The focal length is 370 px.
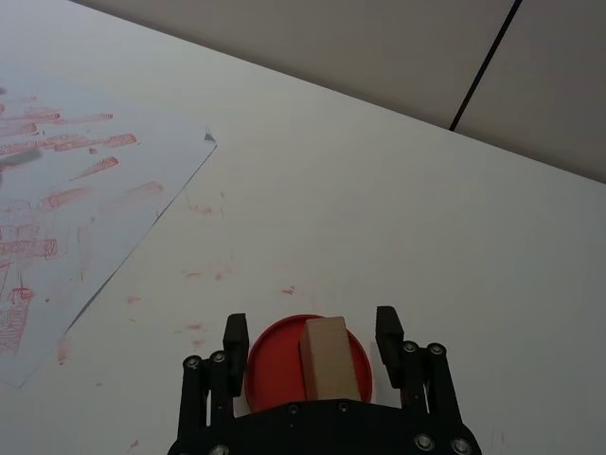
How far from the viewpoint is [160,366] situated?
0.193 metres

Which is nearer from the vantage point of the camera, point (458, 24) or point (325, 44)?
point (458, 24)

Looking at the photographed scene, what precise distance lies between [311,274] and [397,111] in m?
0.224

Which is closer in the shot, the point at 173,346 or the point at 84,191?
the point at 173,346

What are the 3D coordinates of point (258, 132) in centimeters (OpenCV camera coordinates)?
(-3.8, -7.8, 30.6)

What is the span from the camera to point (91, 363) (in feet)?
0.620

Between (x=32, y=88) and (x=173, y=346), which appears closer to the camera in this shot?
(x=173, y=346)

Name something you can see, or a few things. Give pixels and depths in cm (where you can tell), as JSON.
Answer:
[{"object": "table", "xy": [454, 217], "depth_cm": 28.6}, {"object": "wooden stamp", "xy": [329, 356]}]

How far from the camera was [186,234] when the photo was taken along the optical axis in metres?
0.241

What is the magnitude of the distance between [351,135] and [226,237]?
14.9 centimetres

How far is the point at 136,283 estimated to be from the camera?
0.217m

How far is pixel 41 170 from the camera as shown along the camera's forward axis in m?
0.251

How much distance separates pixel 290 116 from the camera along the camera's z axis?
32.5 centimetres

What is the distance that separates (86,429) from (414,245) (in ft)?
0.718

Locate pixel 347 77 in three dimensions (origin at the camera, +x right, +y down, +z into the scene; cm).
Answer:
(4.3, -15.1, 37.3)

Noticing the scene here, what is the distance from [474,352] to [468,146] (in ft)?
0.639

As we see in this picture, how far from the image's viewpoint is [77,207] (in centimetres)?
23.9

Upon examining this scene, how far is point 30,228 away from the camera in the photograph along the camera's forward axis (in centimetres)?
22.6
